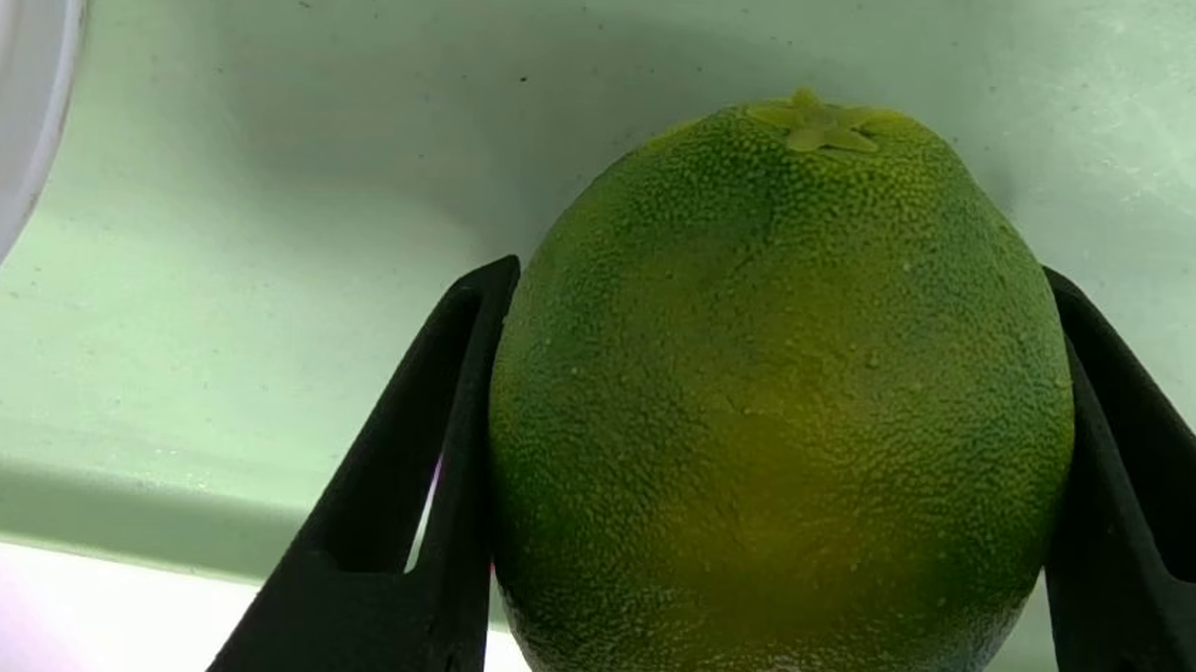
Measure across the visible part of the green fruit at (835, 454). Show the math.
Actual size ~ 5.7 cm
Opposite edges: (494, 371), (1054, 508)
Size in the image = sqrt((1054 - 494)**2 + (508 - 371)**2) = 577 px
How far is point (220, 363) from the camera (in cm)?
15.3
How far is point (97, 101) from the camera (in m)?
0.129
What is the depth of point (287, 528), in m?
0.170
